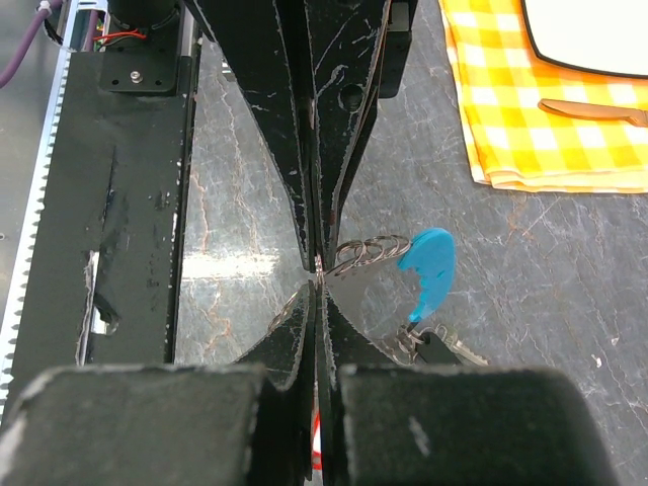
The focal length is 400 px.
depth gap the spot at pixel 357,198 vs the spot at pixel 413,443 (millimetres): 332
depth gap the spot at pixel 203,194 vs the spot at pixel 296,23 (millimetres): 247
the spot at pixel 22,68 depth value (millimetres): 383
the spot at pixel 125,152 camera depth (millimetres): 359
